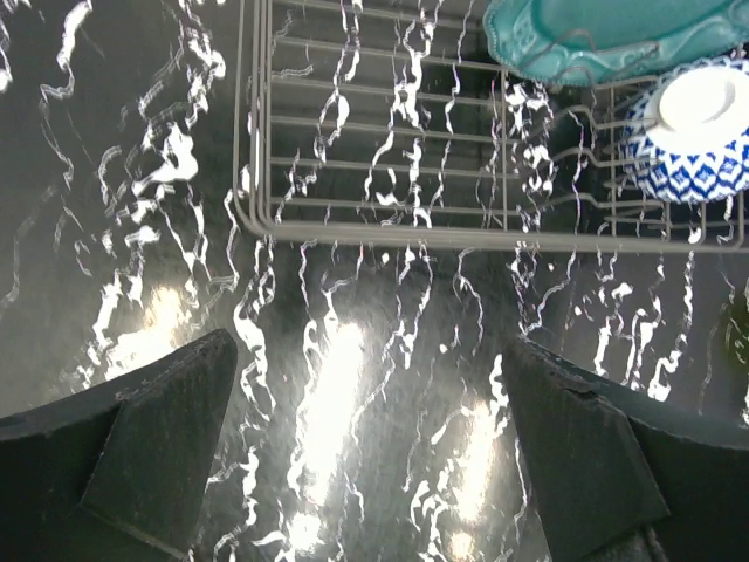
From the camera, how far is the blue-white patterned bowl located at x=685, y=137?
333 millimeters
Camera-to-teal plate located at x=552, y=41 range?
355 millimeters
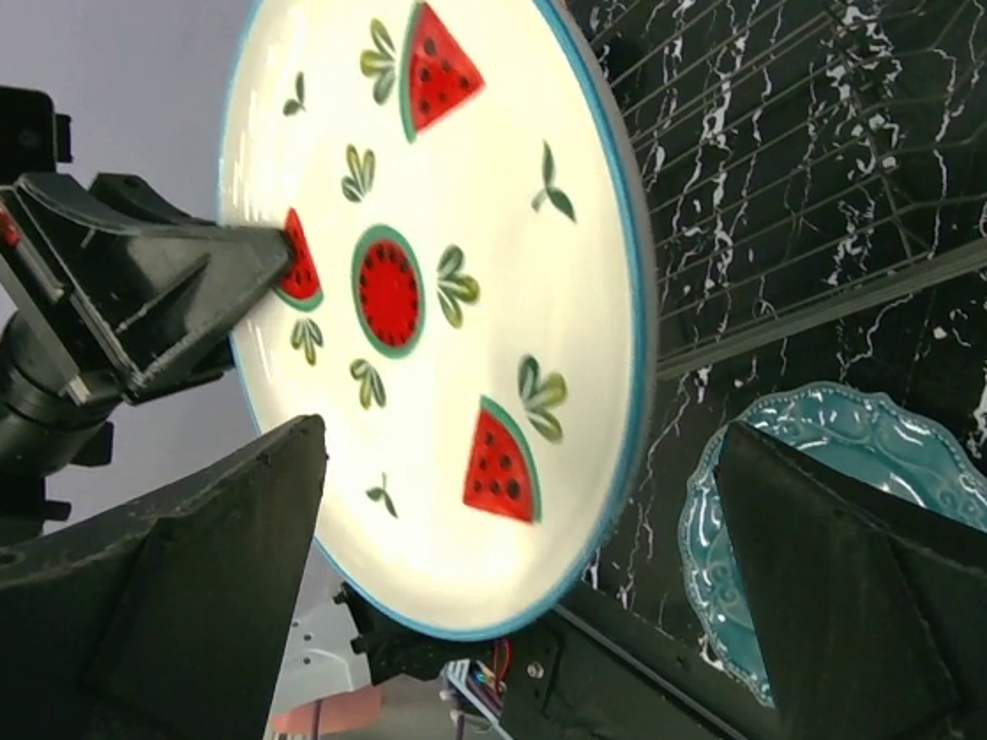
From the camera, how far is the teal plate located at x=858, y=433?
418 millimeters
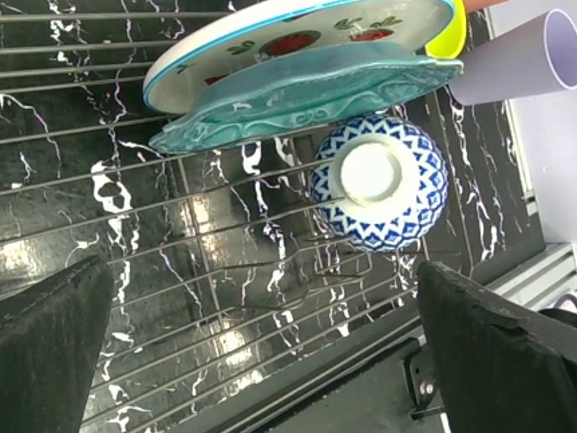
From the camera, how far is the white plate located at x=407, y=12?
328 millimeters
